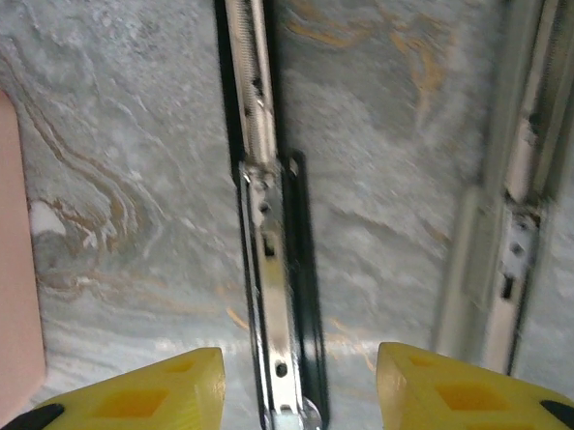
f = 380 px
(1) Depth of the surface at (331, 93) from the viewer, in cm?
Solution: 16.5
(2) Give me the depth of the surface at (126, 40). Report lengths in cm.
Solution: 17.2
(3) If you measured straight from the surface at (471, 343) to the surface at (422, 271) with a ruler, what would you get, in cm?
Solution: 3.8
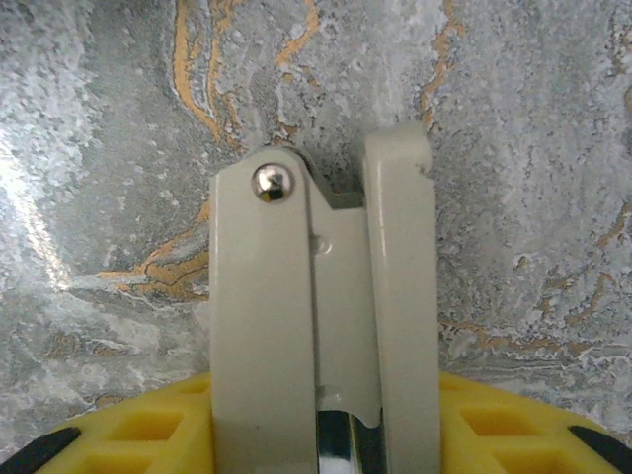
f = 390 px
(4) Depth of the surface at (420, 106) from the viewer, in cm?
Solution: 8.0
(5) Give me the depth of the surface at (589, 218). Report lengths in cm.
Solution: 8.9
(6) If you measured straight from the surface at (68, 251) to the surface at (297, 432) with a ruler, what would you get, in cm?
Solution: 6.2
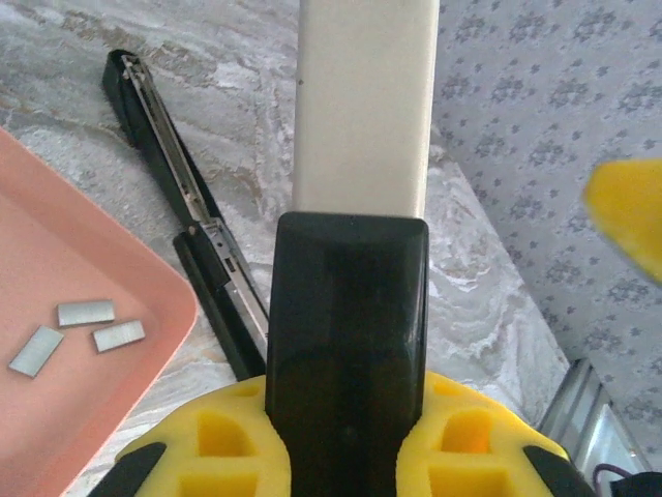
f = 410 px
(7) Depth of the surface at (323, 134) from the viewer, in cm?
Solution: 7.2
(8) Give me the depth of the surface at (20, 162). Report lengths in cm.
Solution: 20.7
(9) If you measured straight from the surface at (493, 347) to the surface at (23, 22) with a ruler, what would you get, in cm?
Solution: 52.3
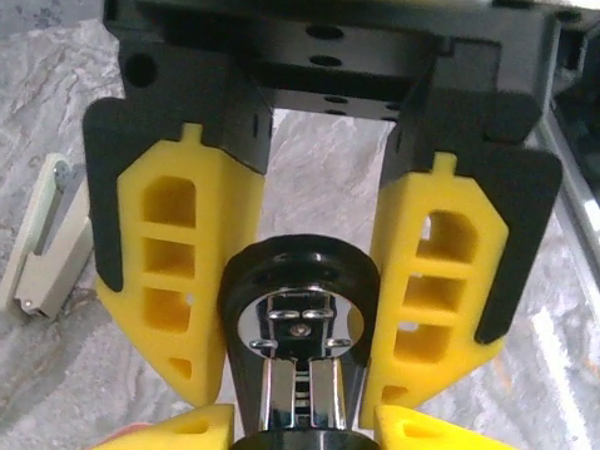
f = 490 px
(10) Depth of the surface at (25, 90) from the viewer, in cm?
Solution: 54.3
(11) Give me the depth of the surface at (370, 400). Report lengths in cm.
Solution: 10.3
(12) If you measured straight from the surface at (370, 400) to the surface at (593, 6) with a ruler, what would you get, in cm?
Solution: 8.4
